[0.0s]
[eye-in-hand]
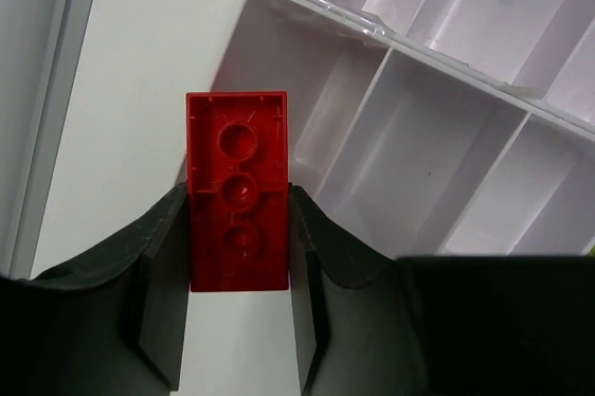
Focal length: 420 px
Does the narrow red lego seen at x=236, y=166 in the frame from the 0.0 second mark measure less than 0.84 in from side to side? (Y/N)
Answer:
N.
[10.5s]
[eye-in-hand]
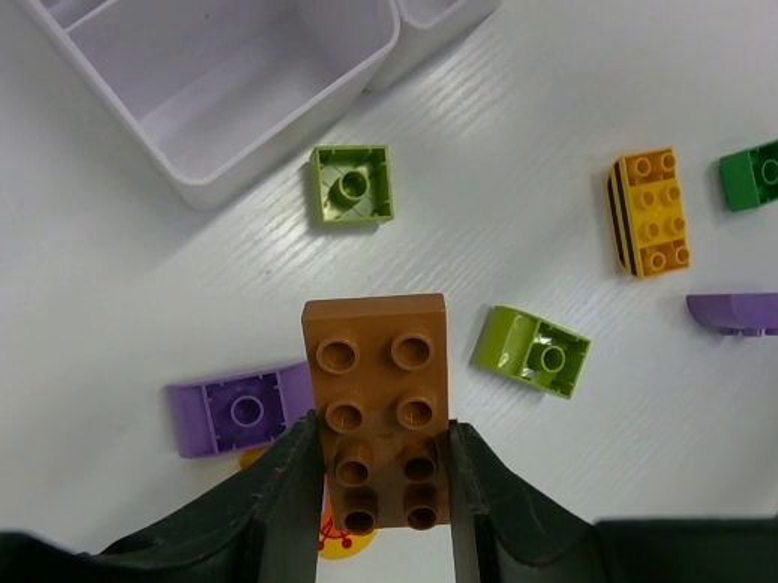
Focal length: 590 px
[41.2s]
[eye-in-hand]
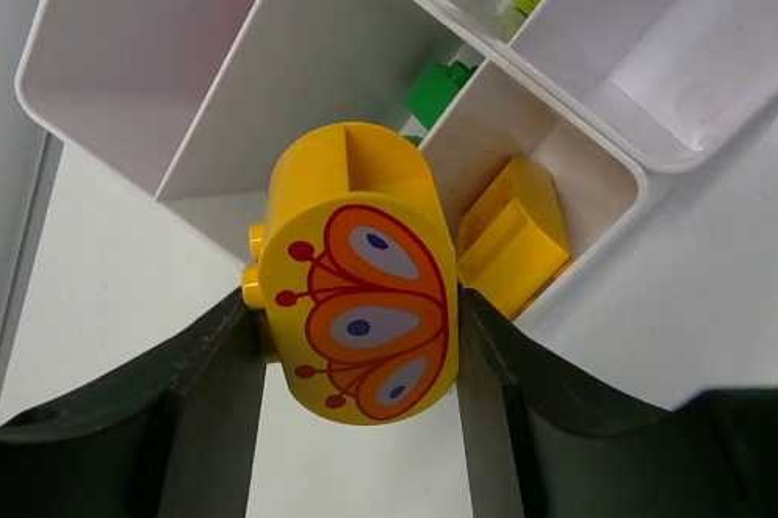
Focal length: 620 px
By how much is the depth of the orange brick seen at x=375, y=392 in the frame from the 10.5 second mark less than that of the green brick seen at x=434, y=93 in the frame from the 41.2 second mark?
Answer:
3 in.
